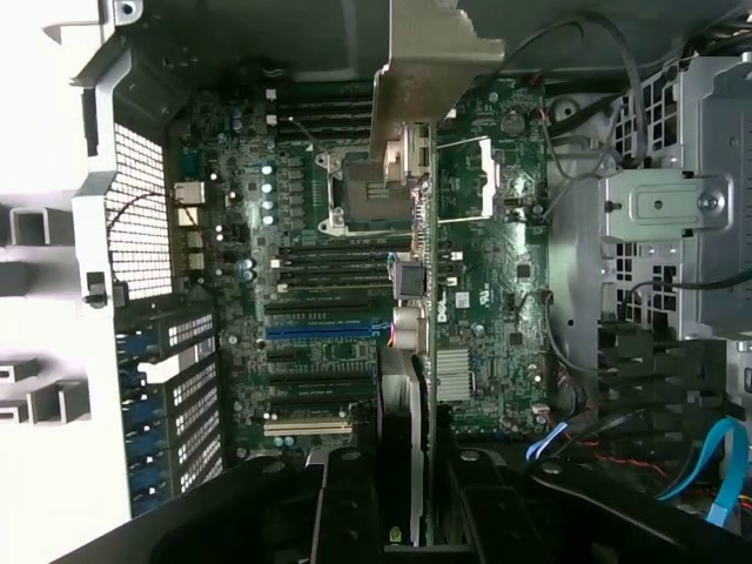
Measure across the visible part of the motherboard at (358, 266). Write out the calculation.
Real size ≈ 30.1 cm
Endpoints: (190, 276), (546, 255)
Apparent size = √((546 − 190)² + (276 − 255)²) = 357 px
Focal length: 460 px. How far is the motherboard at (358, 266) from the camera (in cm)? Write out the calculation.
Depth = focal length × real size / apparent size = 460 × 30.1 / 357 = 38.8 cm
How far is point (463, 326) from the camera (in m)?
0.40
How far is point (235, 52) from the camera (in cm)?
32.8
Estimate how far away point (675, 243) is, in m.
0.33
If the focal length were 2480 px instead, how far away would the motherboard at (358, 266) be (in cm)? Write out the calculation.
Depth = focal length × real size / apparent size = 2480 × 30.1 / 357 = 209.1 cm
